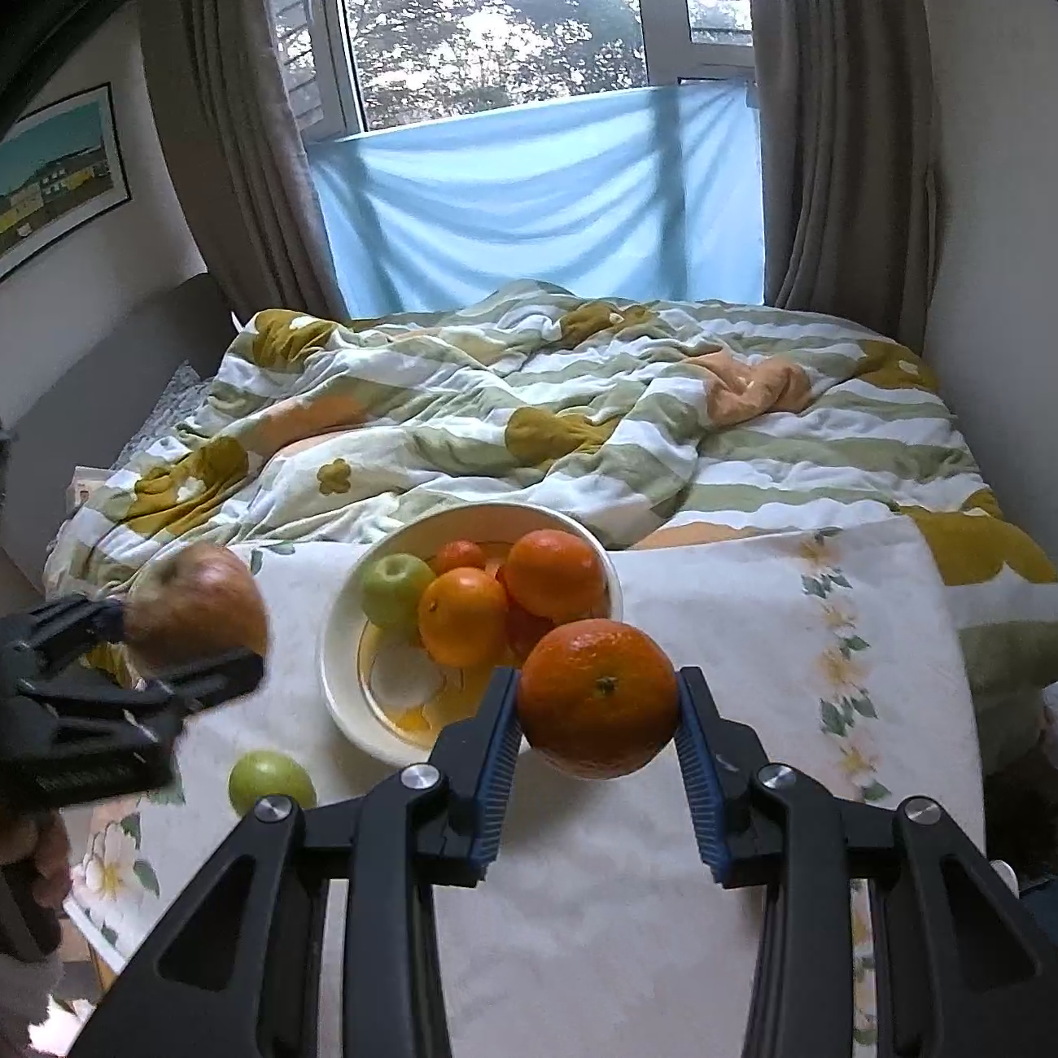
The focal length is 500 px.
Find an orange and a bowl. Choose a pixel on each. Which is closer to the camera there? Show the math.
Orange: pixel (599, 688), depth ≈ 10.0 cm
Bowl: pixel (500, 523), depth ≈ 36.0 cm
Depths: 10.0 < 36.0
Closer to the camera: orange
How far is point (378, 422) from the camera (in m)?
0.86
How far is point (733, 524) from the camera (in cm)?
58.3
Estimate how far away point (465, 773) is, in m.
0.08
